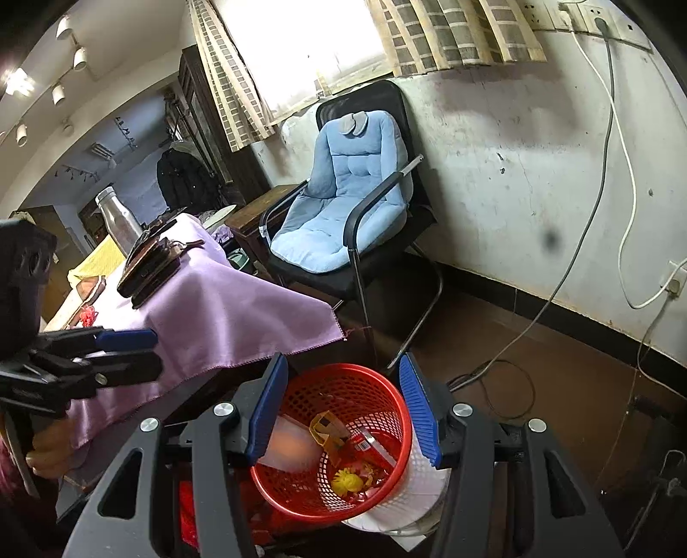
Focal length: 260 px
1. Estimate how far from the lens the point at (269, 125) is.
1.25 meters
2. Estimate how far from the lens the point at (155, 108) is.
2.50 meters
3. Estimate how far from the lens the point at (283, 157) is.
1.50 meters
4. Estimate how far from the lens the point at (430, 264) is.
1.10 meters
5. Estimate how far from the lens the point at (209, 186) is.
2.31 meters
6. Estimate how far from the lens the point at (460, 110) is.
0.56 meters
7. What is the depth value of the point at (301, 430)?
0.36 meters
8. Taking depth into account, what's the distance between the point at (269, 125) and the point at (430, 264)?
1.17 meters
